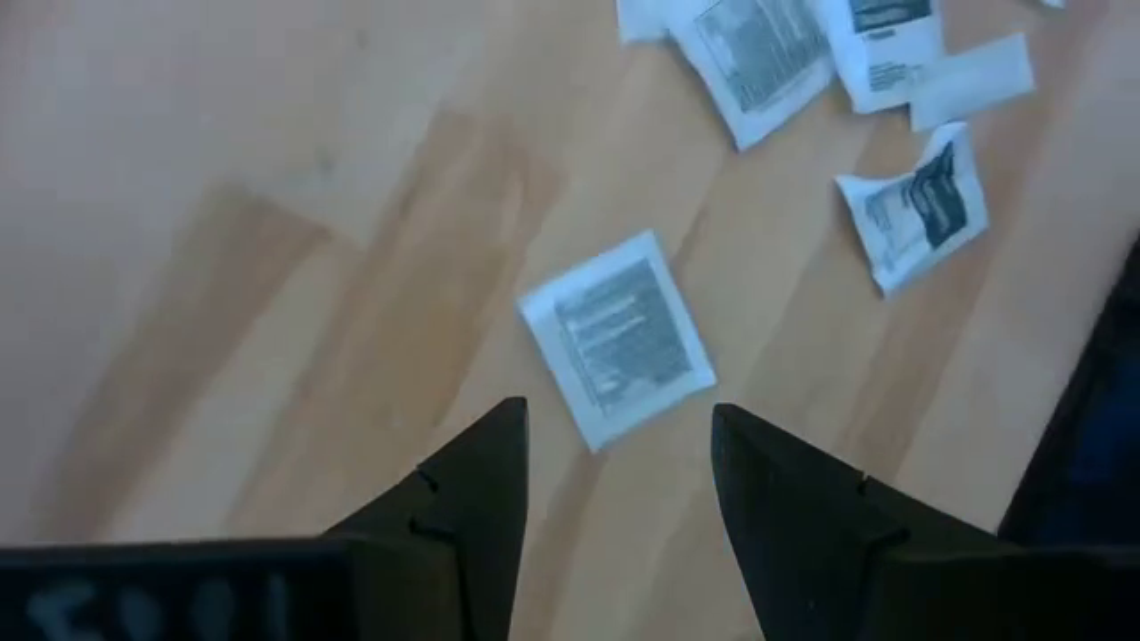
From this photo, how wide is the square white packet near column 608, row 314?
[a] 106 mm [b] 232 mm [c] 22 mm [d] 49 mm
d
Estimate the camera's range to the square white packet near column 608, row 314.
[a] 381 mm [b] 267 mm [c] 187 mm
c
